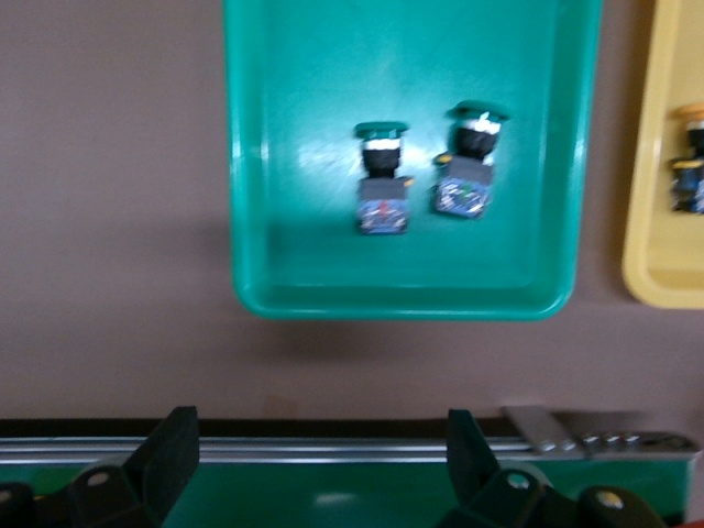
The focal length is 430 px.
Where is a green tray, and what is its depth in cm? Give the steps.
Pixel: (316, 68)
Opposite edges: (231, 160), (585, 160)
Size in the image = 585 - 231 = 354 px
Physical size ≈ 25.0 cm
Depth = focal length * physical size / size in the image = 430 * 25.0 / 354 = 30.4 cm
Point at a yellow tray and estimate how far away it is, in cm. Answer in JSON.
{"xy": [663, 257], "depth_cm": 33.5}
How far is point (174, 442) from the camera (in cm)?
13.0
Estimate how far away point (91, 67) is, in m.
0.31
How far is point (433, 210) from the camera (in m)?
0.33
